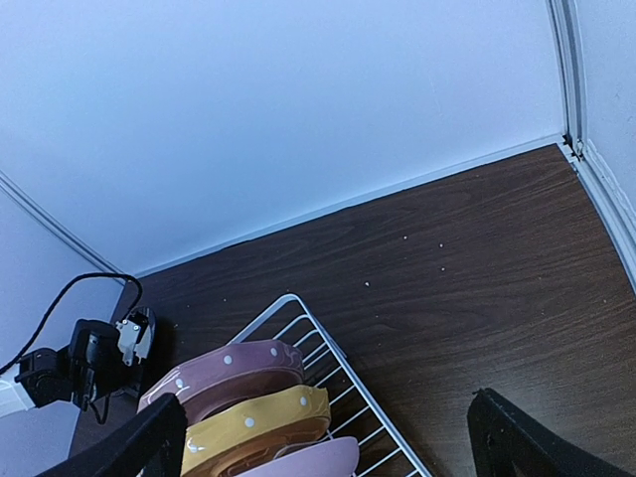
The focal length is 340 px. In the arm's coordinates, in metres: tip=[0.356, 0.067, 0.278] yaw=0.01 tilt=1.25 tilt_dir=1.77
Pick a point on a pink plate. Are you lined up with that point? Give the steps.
Pink plate: at (334, 457)
Going straight down, the gripper lands at: (465, 461)
Error right in the image: about -0.072 m
Error up in the image: about 0.008 m
Image right, in the arm's axes = (cos(yaw), sin(yaw)) = (cos(0.01), sin(0.01)) = (1.000, 0.010)
Image up, in the arm's axes = (-sin(yaw), cos(yaw)) = (-0.010, 1.000)
Move = error right * image right + error up * image up = -0.072 * (1.000, 0.010) + 0.008 * (-0.010, 1.000) = (-0.072, 0.007) m
Target = tip + move = (0.356, 0.067) + (-0.072, 0.007) = (0.284, 0.074) m
Length of the move = sqrt((-0.072)^2 + 0.007^2) = 0.072 m
Lined up (within 0.02 m)? 0.072 >= 0.02, so no
